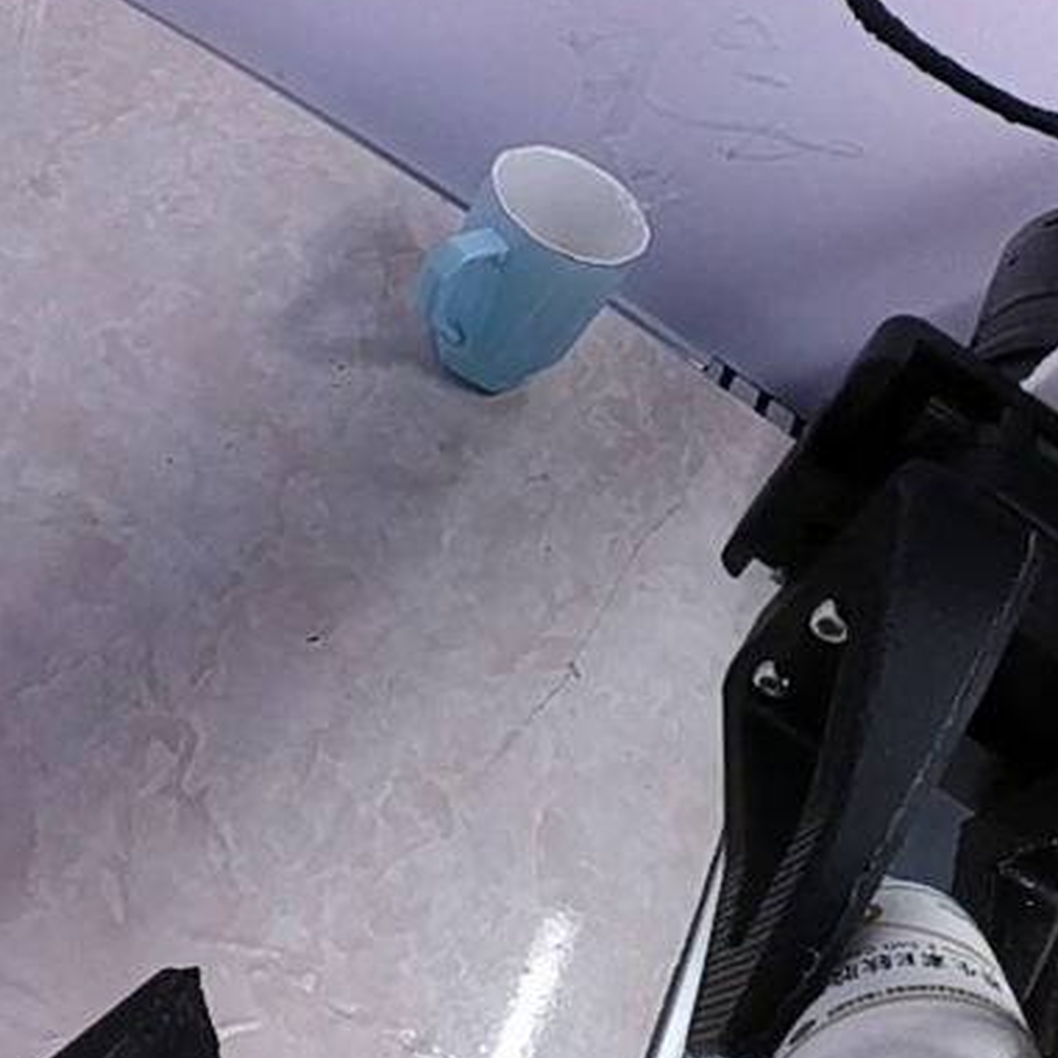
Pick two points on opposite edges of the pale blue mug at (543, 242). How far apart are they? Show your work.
Actual size ≈ 12.5 cm
Edge pixels: (453, 370), (596, 168)
Size in the image = √((596 - 453)² + (370 - 168)²) = 247 px
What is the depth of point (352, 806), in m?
0.360
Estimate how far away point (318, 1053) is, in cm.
30.2
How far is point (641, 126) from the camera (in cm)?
59.6
